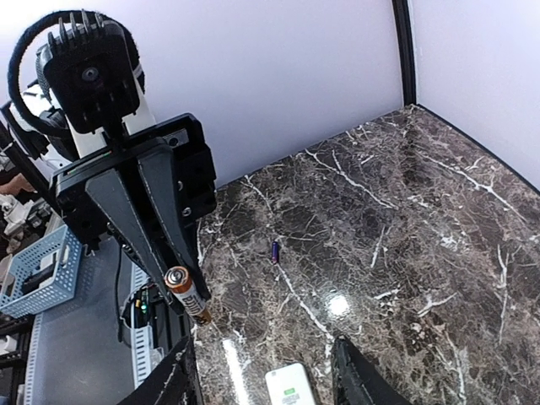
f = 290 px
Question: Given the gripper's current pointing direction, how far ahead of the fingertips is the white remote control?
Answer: roughly 13.6 cm

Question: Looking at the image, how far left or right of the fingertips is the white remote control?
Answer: right 3.4 cm

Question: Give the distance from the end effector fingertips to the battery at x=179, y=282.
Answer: roughly 4.2 cm

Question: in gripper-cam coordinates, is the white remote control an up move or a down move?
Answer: down

